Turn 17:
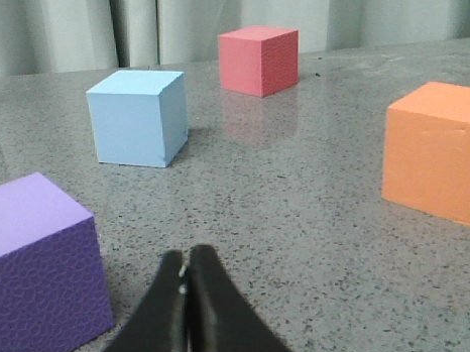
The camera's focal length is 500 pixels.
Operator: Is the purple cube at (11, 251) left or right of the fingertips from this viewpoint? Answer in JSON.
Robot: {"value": "left"}
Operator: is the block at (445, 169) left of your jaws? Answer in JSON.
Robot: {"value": false}
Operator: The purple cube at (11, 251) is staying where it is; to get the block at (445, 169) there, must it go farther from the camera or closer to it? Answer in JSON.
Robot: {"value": "closer"}
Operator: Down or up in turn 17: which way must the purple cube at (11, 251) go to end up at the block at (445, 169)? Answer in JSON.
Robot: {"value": "up"}
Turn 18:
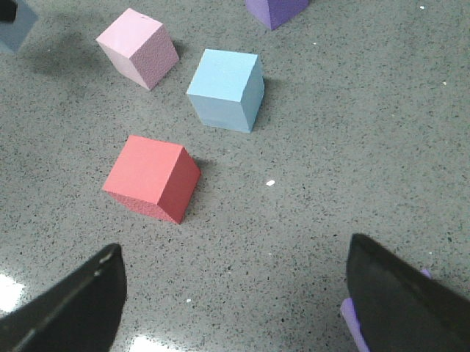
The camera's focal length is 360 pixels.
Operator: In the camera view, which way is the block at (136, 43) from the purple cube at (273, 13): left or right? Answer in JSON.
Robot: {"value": "left"}
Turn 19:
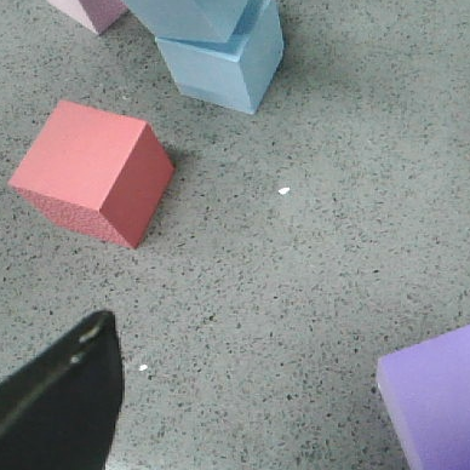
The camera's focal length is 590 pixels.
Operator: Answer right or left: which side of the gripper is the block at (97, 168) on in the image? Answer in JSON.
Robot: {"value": "left"}
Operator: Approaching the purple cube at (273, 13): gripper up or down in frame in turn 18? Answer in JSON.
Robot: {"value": "up"}
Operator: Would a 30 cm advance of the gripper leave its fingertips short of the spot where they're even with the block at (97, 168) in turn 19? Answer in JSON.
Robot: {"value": false}
